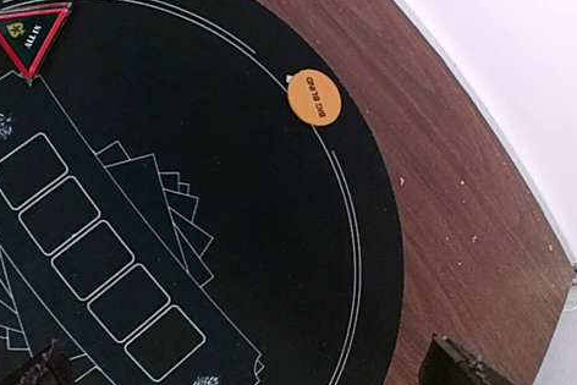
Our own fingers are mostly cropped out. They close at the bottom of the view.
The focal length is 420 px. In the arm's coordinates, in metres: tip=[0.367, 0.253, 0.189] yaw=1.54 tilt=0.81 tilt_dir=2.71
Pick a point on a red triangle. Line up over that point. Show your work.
Red triangle: pixel (26, 31)
Where the gripper would land: (151, 317)
Offset right in the picture ~ -0.103 m
Offset up in the picture ~ 0.187 m
Picture right, in the arm's axes = (cos(yaw), sin(yaw)) = (cos(1.54), sin(1.54)) = (0.031, 1.000)
Picture up, in the arm's axes = (-sin(yaw), cos(yaw)) = (-1.000, 0.031)
Move = offset right * picture right + offset up * picture up = -0.103 * (0.031, 1.000) + 0.187 * (-1.000, 0.031) = (-0.190, -0.097) m
Target = tip + move = (0.367, 0.253) + (-0.190, -0.097) = (0.177, 0.156) m
Distance to move = sqrt((-0.190)**2 + (-0.097)**2) = 0.213 m
Lined up before the move (within 0.02 m)? 0.213 >= 0.02, so no
